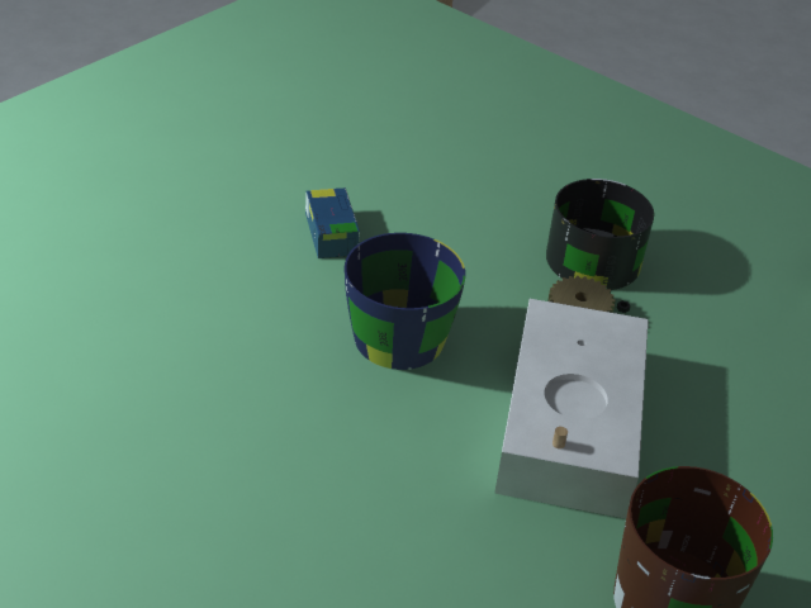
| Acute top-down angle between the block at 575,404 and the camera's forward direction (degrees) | 8 |
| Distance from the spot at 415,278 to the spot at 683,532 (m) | 0.301 |
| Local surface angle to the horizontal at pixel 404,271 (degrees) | 81 |
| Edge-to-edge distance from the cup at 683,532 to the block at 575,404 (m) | 0.029 |
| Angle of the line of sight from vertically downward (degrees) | 49 |
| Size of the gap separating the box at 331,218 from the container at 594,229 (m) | 0.164 |
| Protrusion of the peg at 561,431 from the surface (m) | 0.013 |
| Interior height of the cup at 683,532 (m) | 0.076 |
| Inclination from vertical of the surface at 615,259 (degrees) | 0 |
